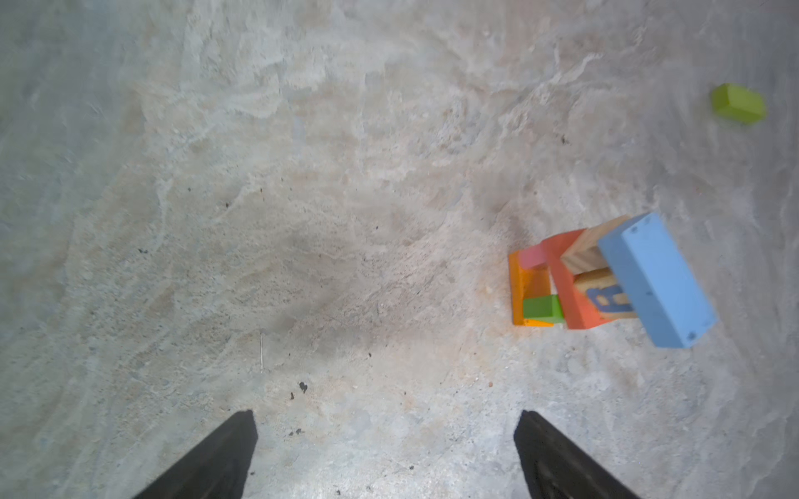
[request] Align with the blue block at (639, 250): left or right?
[reply] right
[request] Tell me the along-axis distance from the gripper's tips to the blue block at (639, 250). (in cm)
[reply] 6.5
[request] Homework: in the wrist camera image, how far above or below the gripper axis is the blue block at (639, 250) in cm? Positive means up.
[reply] +3.1
